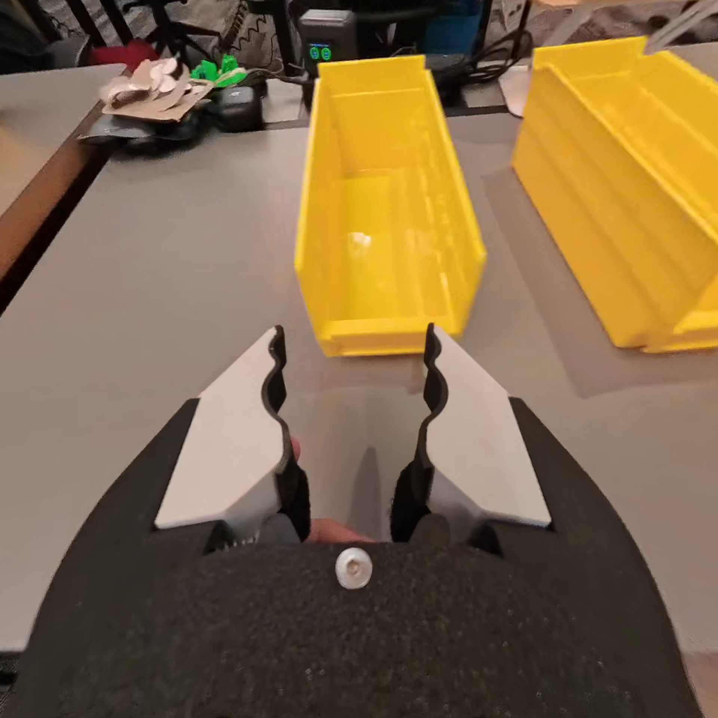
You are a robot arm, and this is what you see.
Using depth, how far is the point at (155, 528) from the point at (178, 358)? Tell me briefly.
About 23.9 centimeters.

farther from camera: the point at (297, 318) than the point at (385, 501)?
Yes.

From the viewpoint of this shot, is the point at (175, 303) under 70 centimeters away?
Yes.

